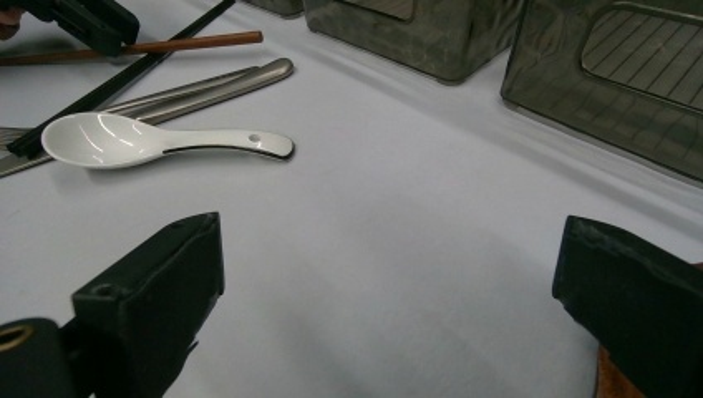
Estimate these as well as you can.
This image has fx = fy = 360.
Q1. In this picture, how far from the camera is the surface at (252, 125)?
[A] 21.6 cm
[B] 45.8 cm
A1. A

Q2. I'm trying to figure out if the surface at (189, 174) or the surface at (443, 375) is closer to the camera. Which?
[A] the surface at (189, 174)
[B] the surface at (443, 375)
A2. B

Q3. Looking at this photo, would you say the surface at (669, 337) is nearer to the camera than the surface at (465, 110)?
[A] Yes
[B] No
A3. A

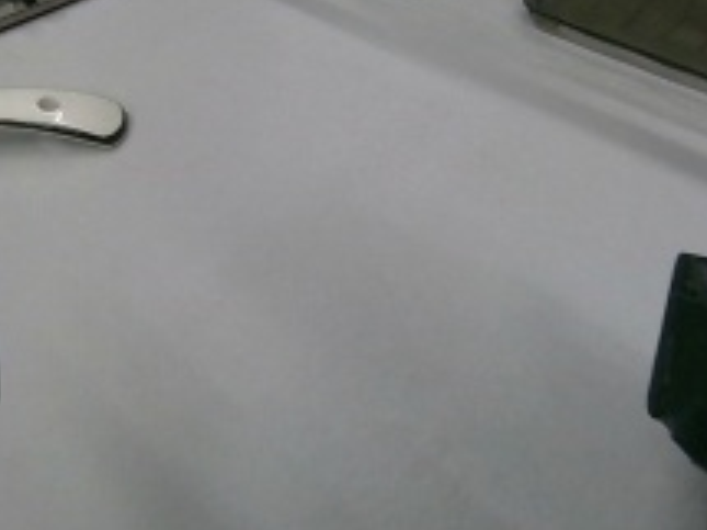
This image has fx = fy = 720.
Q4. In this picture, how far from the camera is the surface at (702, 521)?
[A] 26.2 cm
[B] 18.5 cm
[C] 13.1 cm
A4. C

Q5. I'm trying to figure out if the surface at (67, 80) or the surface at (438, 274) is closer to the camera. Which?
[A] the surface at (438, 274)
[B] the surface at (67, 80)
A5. A

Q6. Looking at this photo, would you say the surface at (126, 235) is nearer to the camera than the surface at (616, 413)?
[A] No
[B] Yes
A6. A

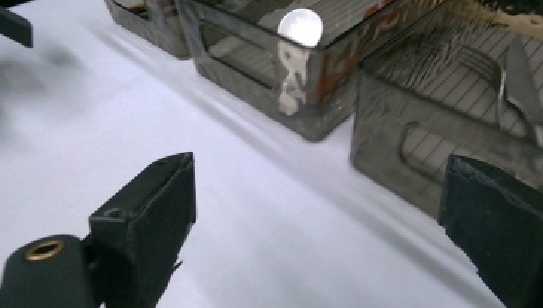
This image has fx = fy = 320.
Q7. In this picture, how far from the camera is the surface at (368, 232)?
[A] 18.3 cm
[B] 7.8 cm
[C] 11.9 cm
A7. A

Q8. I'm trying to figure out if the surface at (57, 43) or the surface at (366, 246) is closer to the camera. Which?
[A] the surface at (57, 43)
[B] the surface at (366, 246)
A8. B

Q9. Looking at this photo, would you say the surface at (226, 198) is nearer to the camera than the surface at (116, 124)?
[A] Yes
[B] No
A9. A

